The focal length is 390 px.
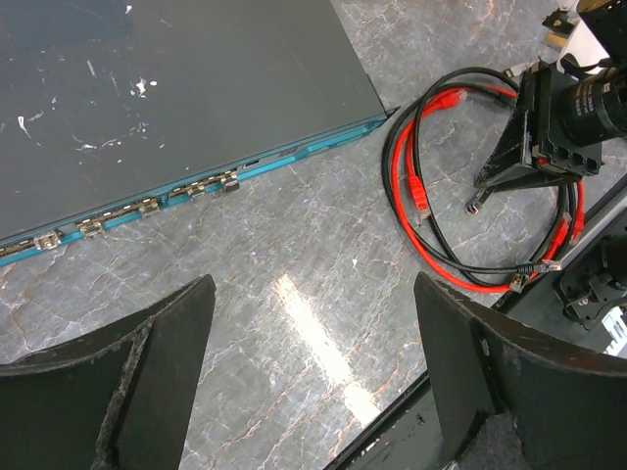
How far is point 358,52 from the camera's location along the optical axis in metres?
0.415

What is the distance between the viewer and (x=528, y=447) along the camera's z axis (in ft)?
0.232

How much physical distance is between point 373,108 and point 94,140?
230 millimetres

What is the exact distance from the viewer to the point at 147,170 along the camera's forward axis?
27.6 centimetres

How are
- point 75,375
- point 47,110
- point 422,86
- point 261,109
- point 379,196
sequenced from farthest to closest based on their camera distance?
point 422,86
point 379,196
point 261,109
point 47,110
point 75,375

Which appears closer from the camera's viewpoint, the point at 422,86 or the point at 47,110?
the point at 47,110

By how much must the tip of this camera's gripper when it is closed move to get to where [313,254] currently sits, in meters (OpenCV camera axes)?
(-0.004, -0.003, 0.201)

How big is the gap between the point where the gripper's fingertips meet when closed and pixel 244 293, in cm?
18.6

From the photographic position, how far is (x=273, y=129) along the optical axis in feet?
1.033

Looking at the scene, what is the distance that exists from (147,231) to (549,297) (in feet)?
1.392

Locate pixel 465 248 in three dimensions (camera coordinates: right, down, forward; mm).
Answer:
(156, 12, 408)

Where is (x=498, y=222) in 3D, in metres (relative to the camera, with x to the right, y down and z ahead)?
(0.202, -0.016, 0.430)

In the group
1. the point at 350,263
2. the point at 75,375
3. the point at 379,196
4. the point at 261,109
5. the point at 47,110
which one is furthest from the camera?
the point at 379,196

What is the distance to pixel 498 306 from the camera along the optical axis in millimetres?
412

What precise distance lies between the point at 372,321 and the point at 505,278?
0.166 metres

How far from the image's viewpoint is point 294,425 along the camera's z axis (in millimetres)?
314

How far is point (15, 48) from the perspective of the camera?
263mm

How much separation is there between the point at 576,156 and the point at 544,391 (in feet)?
1.165

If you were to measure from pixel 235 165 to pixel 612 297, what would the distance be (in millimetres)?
459

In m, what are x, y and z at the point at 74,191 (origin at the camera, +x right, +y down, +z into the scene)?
(-0.165, -0.031, 0.257)

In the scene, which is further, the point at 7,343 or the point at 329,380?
the point at 329,380

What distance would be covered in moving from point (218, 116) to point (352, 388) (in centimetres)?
25.5

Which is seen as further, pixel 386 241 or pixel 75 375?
pixel 386 241

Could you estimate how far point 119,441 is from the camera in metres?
0.078

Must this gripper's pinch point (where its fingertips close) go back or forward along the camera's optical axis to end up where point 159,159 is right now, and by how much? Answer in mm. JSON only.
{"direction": "forward", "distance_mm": 131}

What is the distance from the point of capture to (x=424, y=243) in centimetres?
38.3

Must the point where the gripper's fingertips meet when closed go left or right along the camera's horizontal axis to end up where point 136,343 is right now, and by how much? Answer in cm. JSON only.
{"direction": "left", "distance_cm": 3.9}
